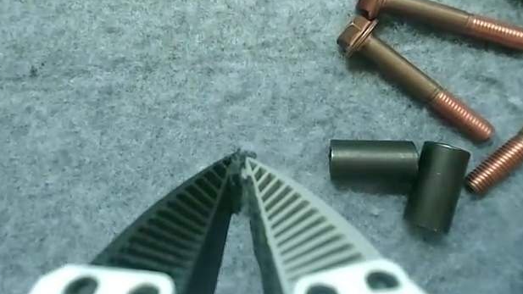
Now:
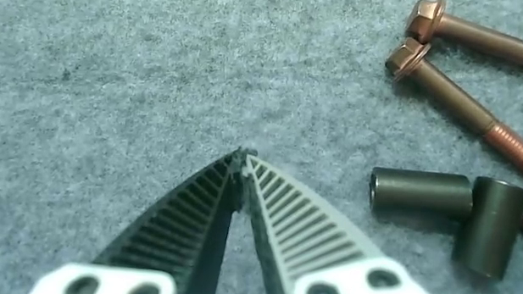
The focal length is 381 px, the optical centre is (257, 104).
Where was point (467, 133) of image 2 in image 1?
[415, 101]
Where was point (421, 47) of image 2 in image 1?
[369, 23]
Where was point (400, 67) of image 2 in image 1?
[350, 44]
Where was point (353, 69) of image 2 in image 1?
[308, 48]
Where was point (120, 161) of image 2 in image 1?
[94, 151]
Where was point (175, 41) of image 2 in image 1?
[137, 32]
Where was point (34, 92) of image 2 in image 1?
[3, 91]
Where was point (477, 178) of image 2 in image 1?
[424, 143]
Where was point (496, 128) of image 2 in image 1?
[440, 95]
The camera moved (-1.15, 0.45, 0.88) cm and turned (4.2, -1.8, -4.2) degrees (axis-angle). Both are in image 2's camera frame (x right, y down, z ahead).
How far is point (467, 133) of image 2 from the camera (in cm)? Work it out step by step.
Same point in image 1: (415, 101)
Lens distortion: small
Corrected for the turn = (415, 101) rotated by (-4.2, 1.8, 4.2) degrees = (429, 141)
Disparity in x = 429 − 467 = -38 px
Pixels from centre = 429 − 257 = 172 px
Depth = (focal length × move right − pixels from centre × move ahead) / disparity = (381 × (-1.15) − 172 × 0.88) / (-38) = (-438.15 − 151.36) / (-38) = -589.51 / (-38) = 15.5 cm
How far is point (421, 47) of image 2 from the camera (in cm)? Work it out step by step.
Same point in image 1: (369, 23)
Lens distortion: small
Corrected for the turn = (369, 23) rotated by (-4.2, 1.8, 4.2) degrees = (385, 60)
Disparity in x = 385 − 421 = -36 px
Pixels from centre = 385 − 257 = 128 px
Depth = (focal length × move right − pixels from centre × move ahead) / disparity = (381 × (-1.15) − 128 × 0.88) / (-36) = (-438.15 − 112.64) / (-36) = -550.79 / (-36) = 15.3 cm
